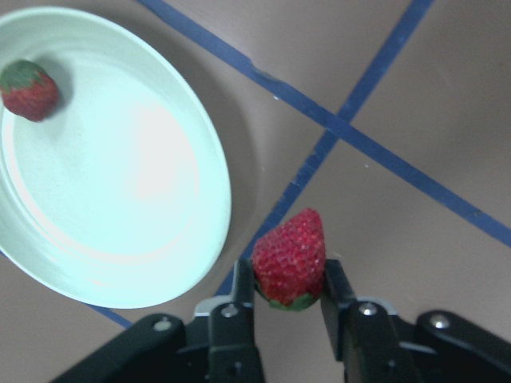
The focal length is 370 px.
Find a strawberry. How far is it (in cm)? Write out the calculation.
Pixel: (288, 255)
Endpoints: (289, 220), (289, 309)
Size in the image = 309 - 220 = 89 px
Real size ≈ 3.3 cm
Distance = focal length · real size / size in the image = 370 · 3.3 / 89 = 13.7 cm
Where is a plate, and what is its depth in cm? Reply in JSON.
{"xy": [116, 187], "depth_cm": 26.0}
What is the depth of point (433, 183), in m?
0.227
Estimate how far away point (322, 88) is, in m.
0.218
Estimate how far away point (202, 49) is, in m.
0.221
